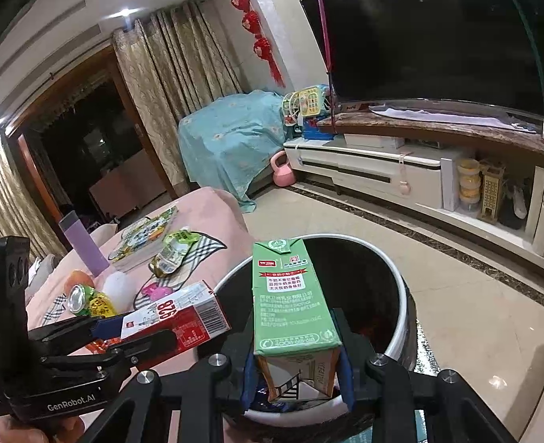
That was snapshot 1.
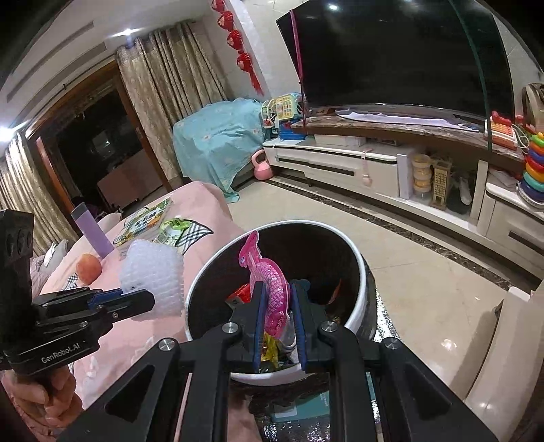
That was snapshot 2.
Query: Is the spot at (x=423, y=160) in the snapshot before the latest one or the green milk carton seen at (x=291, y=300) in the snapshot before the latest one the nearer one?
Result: green milk carton seen at (x=291, y=300) in the snapshot before the latest one
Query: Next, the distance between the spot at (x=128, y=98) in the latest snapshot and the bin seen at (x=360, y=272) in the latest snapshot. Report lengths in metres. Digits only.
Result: 2.837
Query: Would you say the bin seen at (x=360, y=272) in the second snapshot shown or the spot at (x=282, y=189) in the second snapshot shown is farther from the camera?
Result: spot at (x=282, y=189) in the second snapshot shown
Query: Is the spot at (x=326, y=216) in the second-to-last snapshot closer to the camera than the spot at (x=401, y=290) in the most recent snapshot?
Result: no
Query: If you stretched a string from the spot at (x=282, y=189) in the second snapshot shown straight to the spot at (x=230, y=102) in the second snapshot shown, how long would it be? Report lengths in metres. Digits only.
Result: 1.229
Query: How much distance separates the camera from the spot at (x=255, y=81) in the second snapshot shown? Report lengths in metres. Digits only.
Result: 1.525
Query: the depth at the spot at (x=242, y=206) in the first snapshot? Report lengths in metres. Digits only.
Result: 1.749
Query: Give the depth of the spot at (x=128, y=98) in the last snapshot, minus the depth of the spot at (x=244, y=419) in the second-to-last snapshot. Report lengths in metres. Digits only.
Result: 1.458
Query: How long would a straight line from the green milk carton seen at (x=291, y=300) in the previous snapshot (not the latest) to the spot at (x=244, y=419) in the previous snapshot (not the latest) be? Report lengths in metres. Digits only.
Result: 0.134
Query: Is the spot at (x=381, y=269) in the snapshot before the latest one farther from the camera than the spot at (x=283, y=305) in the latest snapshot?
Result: yes
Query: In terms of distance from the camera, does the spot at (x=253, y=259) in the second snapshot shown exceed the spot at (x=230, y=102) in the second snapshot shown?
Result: no
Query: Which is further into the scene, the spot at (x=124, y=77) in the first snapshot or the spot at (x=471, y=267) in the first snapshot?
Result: spot at (x=124, y=77) in the first snapshot
